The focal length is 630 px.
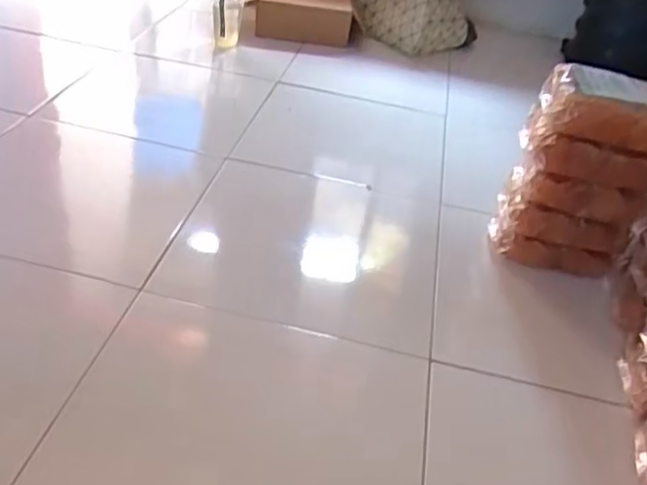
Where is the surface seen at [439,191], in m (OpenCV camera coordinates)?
(0.303, -0.134, 1.679)

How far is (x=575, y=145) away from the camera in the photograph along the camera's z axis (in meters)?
0.896

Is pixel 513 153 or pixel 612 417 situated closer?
pixel 612 417

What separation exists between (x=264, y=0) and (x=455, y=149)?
0.674 metres

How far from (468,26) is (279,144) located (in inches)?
26.64

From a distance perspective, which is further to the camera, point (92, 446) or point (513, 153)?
point (513, 153)

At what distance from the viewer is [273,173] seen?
1204mm

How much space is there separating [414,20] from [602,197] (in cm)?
100.6

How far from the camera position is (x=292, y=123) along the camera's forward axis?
1.653 metres

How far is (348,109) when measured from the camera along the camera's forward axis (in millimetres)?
1545

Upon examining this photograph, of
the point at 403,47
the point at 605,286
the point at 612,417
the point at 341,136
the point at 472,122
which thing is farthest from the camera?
the point at 403,47

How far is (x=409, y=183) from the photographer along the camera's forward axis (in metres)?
1.704

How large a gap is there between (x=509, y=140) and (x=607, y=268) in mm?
570

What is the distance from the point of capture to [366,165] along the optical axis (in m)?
1.727

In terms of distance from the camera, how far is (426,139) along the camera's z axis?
5.079 ft

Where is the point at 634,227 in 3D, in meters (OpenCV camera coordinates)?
(0.452, -0.022, 0.948)

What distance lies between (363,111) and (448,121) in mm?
202

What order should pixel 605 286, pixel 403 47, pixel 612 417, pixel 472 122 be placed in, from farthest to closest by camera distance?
pixel 403 47 > pixel 472 122 > pixel 605 286 > pixel 612 417

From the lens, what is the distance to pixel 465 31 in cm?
191.2

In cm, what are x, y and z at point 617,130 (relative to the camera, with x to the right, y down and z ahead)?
(39.4, -15.0, 87.9)

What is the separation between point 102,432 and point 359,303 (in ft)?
2.302

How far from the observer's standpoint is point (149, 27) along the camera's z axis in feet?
7.572

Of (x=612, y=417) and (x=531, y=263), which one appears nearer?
(x=612, y=417)
